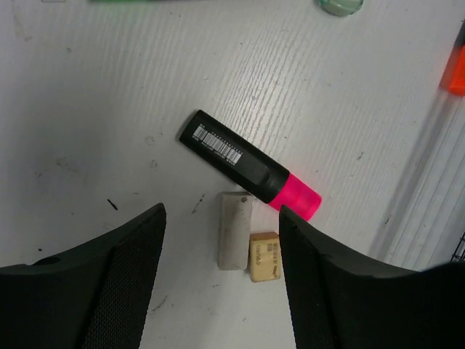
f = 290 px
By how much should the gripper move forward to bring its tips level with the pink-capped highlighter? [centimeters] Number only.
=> 4.1
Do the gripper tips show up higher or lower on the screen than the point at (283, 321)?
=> Higher
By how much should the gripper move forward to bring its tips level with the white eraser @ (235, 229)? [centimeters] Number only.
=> 1.5
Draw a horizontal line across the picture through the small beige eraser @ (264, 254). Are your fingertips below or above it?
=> Above
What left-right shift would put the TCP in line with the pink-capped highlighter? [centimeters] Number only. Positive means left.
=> -1.3
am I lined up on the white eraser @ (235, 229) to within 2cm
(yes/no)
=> No
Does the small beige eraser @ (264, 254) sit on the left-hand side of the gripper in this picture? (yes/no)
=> No
